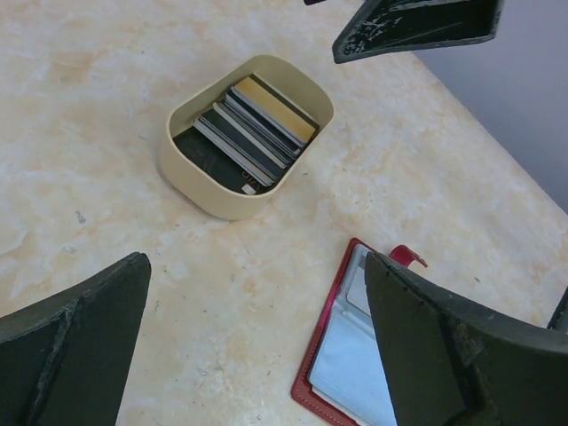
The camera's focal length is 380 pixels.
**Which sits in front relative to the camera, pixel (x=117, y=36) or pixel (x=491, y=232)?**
pixel (x=117, y=36)

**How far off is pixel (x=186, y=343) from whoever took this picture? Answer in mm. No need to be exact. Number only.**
248

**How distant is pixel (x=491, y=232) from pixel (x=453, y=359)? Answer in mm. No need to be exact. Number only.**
449

